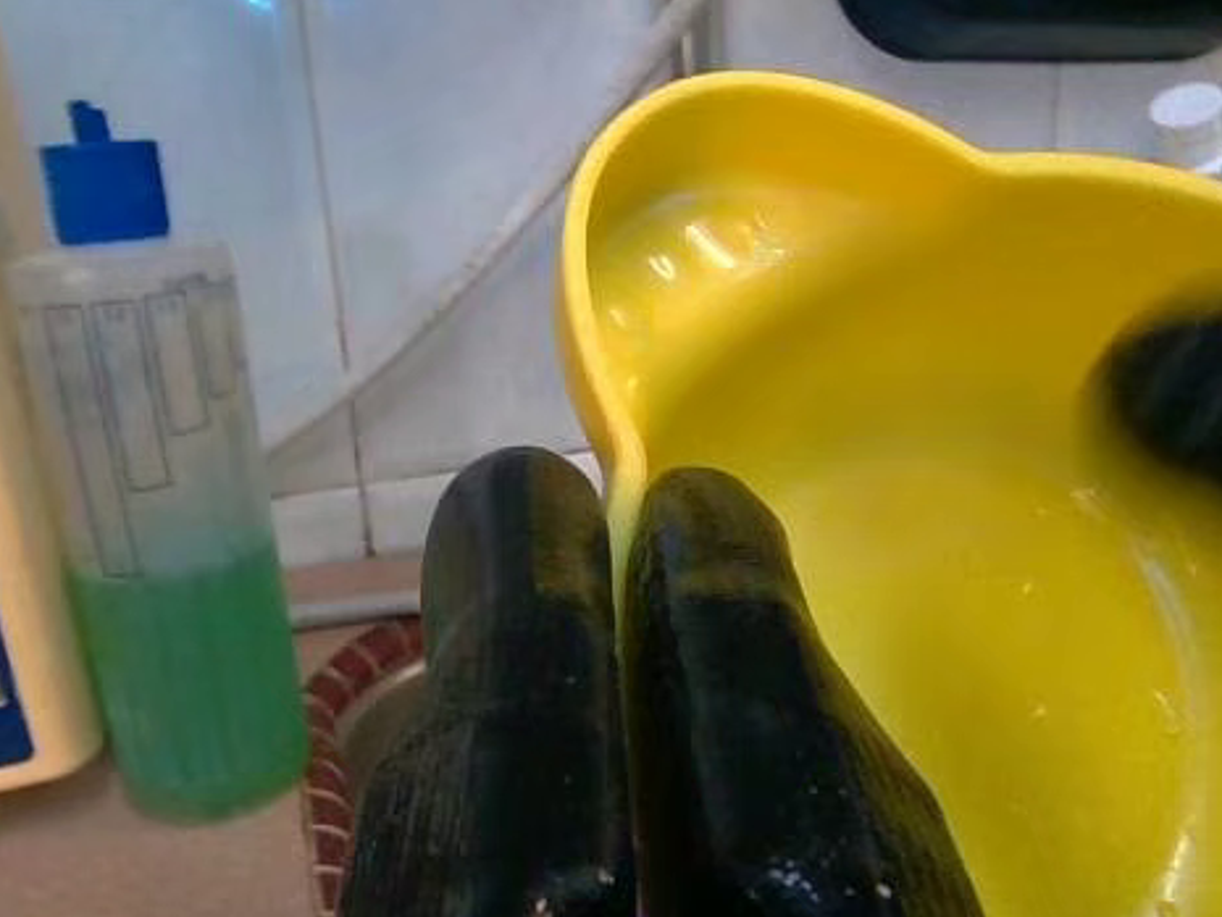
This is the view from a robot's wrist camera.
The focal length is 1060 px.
A gripper closing on the soap bottle seen at column 172, row 532 needs an opening of about 5.6 cm.
The physical length of the soap bottle seen at column 172, row 532 comes to roughly 20.6 cm.
Between the soap bottle seen at column 172, row 532 and the yellow bowl seen at column 997, row 587, the one more in the foreground is the yellow bowl.
